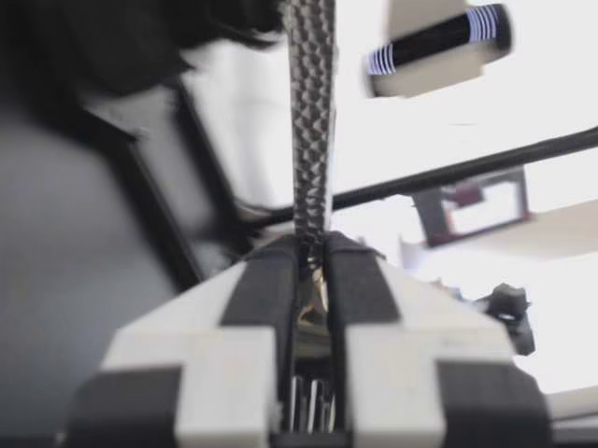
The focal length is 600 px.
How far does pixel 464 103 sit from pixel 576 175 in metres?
2.06

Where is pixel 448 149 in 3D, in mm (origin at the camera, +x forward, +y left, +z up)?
(792, -173, 95)

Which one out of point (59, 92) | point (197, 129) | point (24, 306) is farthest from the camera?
point (197, 129)

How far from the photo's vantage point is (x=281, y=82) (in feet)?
2.83

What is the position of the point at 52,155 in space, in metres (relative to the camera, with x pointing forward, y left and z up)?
(0.453, 0.201, 0.050)

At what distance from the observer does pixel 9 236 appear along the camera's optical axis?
1.288 ft

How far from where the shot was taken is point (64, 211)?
1.488 ft

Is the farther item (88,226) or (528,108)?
(528,108)

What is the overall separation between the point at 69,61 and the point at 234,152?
37.5 cm

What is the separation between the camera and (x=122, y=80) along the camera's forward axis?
499 mm

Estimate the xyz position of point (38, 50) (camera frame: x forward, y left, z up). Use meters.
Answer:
(0.450, 0.211, 0.129)

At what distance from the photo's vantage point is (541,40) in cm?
73.6

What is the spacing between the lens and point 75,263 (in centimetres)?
45.2

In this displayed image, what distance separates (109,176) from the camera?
0.52 meters

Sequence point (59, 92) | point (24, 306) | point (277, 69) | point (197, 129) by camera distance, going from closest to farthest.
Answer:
point (24, 306), point (59, 92), point (197, 129), point (277, 69)

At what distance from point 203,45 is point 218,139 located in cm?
27.1

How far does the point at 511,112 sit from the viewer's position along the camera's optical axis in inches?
30.20

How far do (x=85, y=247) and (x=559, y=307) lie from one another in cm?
300.0

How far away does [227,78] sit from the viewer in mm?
852

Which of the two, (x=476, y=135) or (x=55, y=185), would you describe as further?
(x=476, y=135)

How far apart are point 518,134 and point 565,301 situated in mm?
2551

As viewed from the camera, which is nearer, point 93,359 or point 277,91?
point 93,359

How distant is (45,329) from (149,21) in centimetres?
24.4
